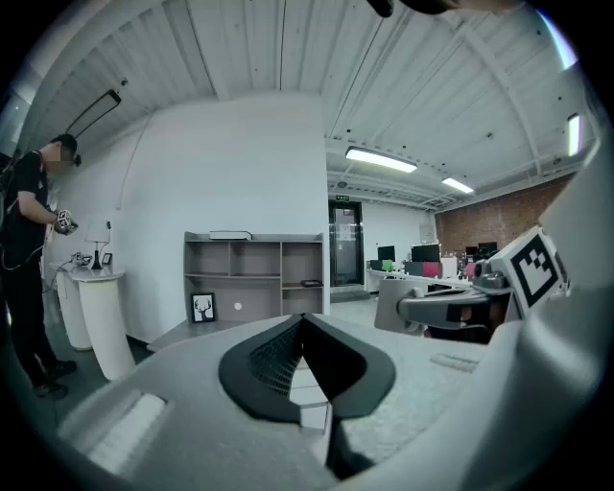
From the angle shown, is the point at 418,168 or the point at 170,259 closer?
the point at 170,259

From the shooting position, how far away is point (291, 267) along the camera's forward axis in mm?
959

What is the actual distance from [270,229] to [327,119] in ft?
5.804

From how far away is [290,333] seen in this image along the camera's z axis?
90 mm

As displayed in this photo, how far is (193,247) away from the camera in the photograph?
831mm

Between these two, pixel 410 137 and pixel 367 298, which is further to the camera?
pixel 367 298

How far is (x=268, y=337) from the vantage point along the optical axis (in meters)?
0.075

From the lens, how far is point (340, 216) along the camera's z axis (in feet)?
12.069

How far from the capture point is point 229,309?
0.873 metres

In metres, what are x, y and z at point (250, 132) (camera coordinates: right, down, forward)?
(-0.460, -0.941, 1.005)

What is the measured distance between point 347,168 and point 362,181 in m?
0.537

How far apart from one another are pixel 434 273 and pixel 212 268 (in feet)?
8.974

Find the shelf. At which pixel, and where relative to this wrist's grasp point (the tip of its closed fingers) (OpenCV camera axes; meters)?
[254, 275], offset (-0.314, 0.138, 0.728)

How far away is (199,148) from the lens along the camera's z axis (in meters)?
0.931

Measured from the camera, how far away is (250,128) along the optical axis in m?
1.010

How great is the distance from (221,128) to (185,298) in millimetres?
1384

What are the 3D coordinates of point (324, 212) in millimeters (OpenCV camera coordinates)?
(139, -229, 1027)

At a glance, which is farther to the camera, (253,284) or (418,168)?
(418,168)
